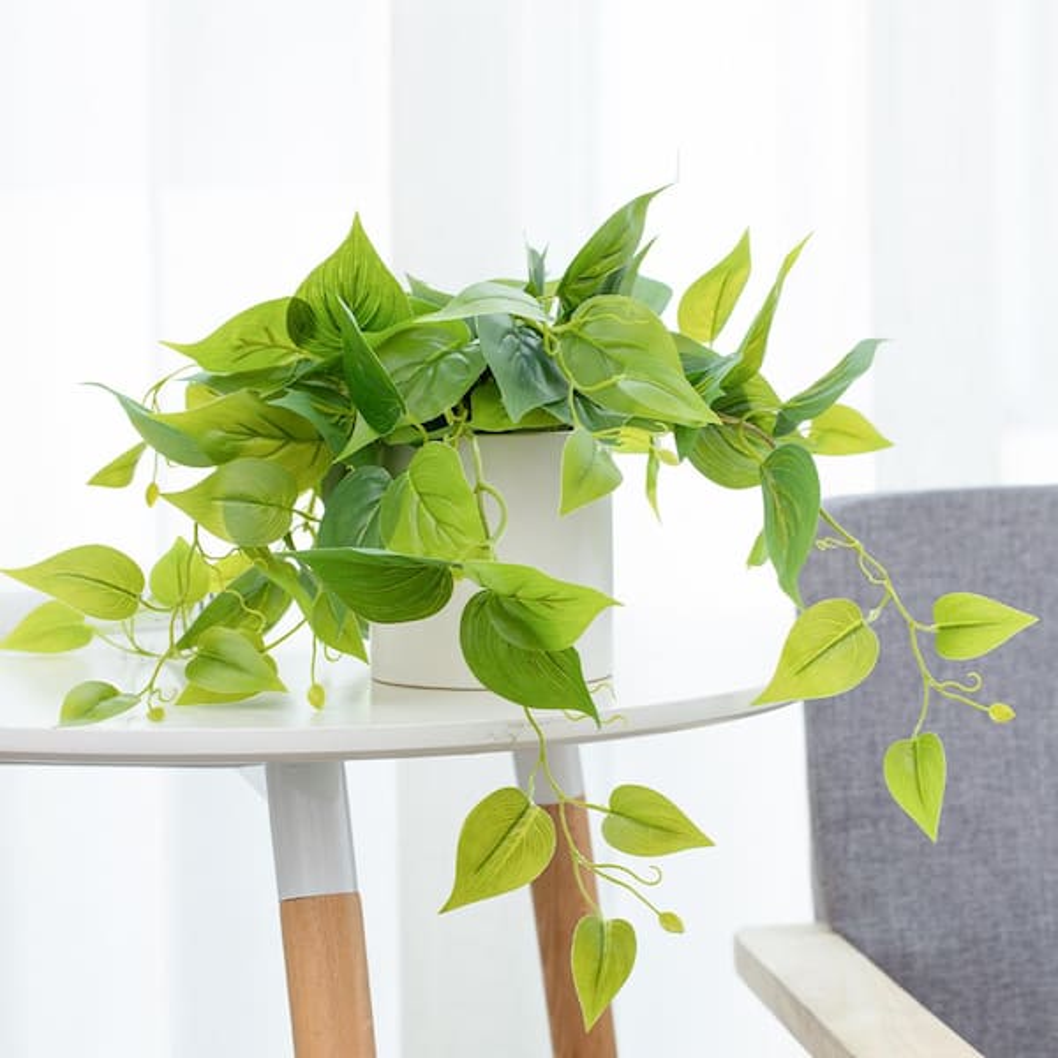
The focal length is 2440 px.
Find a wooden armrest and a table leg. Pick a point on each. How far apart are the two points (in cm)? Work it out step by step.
Wooden armrest: pixel (838, 997), depth ≈ 147.7 cm
Table leg: pixel (320, 910), depth ≈ 127.6 cm
Offset in the image plane ≈ 30.8 cm
Depth offset = 147.7 - 127.6 = 20.1 cm
Straight-line distance = √(offset in the image plane² + depth offset²) = √(30.8² + 20.1²) = 36.8 cm
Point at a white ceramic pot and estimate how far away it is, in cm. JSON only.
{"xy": [522, 545], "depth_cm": 128.8}
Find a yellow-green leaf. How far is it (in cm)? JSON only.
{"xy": [242, 501], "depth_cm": 121.4}
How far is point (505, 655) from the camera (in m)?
1.11
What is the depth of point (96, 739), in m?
1.14
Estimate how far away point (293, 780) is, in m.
1.30
